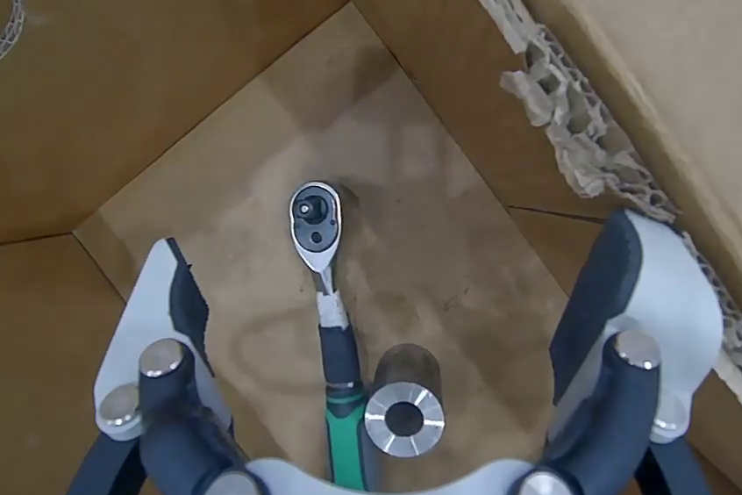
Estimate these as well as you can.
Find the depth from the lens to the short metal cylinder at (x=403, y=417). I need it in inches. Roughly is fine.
It's about 8in away.

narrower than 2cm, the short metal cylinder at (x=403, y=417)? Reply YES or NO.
NO

